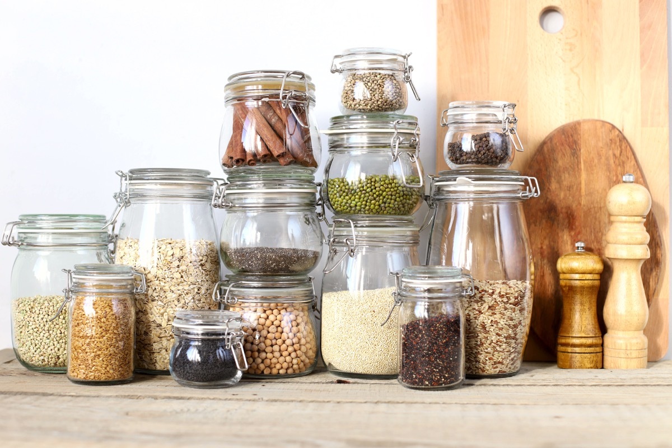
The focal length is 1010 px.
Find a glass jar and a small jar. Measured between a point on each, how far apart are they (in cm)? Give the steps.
Glass jar: at (167, 252), depth ≈ 110.4 cm
Small jar: at (364, 294), depth ≈ 108.3 cm
Gap in the image plane ≈ 21.9 cm
Depth gap = 110.4 - 108.3 = 2.1 cm
Straight-line distance = √(gap in the image plane² + depth gap²) = √(21.9² + 2.1²) = 22.0 cm
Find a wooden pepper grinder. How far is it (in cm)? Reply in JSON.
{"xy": [626, 276], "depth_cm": 114.0}
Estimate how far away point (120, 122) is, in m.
1.267
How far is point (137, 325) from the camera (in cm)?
110.8
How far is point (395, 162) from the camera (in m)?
1.120
